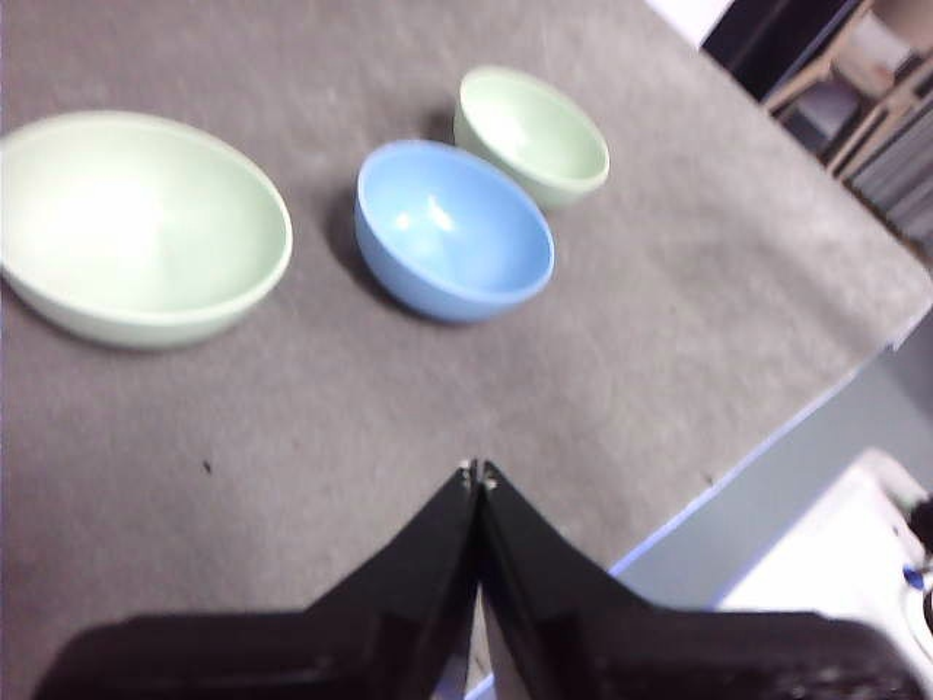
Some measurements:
Q1. How close are the fingertips to the blue bowl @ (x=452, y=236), distance-wise, in centimetres? A rough figure will do. Don't use digits.
A1. Thirty-seven centimetres

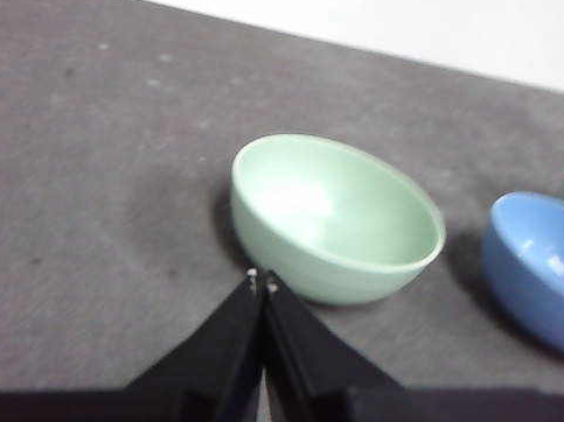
Q2. How close are the fingertips to the blue bowl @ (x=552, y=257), distance-wise, in centimetres? A rough figure will do. Don't use digits.
A2. Thirty-seven centimetres

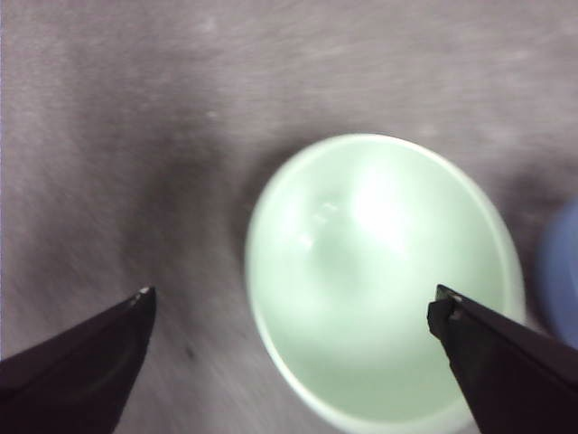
Q3. How close are the fingertips to the blue bowl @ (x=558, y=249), distance-wise, in centimetres? A rough figure will do. Don't use digits.
A3. Nineteen centimetres

